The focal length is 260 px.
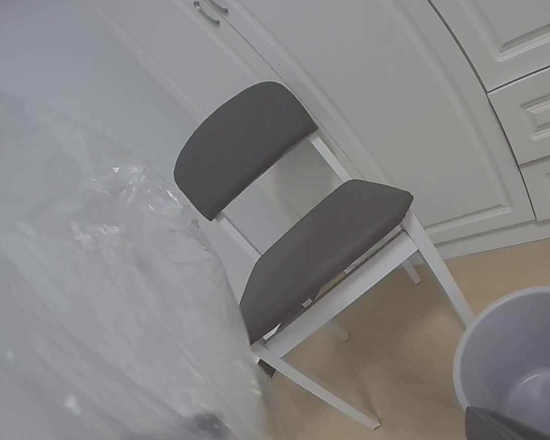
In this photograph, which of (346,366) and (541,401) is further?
(346,366)

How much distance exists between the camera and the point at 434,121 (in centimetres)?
54.5

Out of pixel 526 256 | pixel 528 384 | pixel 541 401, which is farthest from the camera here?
pixel 526 256

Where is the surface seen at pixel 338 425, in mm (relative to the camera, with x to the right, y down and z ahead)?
(154, 565, 572)

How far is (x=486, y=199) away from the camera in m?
0.558

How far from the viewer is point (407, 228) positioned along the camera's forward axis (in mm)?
373

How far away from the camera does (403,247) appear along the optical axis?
382 millimetres

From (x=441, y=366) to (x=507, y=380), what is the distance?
0.197 m

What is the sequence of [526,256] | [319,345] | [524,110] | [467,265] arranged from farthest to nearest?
[319,345] → [467,265] → [526,256] → [524,110]

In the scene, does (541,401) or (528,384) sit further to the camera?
(528,384)

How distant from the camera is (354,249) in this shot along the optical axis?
364mm

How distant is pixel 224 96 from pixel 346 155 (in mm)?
442

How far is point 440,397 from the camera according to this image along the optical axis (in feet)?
1.375

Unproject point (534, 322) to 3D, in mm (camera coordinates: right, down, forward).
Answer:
(399, 140, 259)

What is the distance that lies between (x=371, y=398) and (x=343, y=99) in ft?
2.609

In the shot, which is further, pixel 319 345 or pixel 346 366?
pixel 319 345

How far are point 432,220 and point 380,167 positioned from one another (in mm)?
225

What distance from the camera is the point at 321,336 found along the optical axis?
38.17 inches

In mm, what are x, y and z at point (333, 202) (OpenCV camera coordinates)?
(132, -43, 605)

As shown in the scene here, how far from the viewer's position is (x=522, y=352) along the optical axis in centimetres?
28.4

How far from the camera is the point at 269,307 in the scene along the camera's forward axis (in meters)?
0.402

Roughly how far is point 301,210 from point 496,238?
0.682 metres

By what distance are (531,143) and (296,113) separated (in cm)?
56.0
